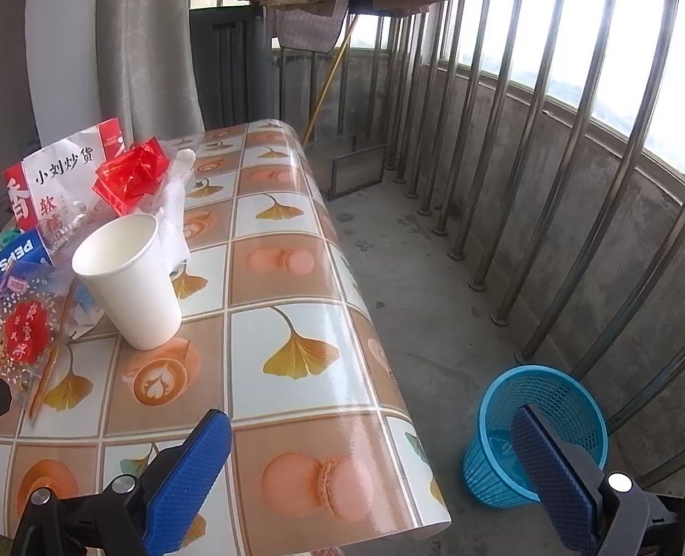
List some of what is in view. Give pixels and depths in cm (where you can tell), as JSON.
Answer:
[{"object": "basket", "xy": [501, 455]}, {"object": "cup", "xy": [128, 279], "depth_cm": 18.8}]

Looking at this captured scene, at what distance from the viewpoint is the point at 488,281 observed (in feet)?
3.453

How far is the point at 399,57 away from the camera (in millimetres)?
1414

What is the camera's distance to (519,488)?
384 mm

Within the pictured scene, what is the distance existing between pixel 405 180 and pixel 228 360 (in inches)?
58.35

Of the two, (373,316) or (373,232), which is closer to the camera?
(373,316)

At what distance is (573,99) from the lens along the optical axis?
0.593m

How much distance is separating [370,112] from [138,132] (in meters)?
1.203

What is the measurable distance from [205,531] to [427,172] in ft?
4.518

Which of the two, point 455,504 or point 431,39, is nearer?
point 455,504

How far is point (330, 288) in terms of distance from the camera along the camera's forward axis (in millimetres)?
296

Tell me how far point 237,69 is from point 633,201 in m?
1.158

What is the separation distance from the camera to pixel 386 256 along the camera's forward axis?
114.0 cm

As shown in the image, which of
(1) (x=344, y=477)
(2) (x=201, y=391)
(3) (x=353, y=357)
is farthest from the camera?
(3) (x=353, y=357)

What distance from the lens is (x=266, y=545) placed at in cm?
13.5

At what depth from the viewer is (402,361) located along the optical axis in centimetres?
81.8

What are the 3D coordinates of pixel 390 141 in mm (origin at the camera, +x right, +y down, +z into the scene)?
(229, -690, 1633)

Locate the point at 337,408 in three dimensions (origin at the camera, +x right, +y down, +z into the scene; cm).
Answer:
(-0.4, 8.0, 20.3)
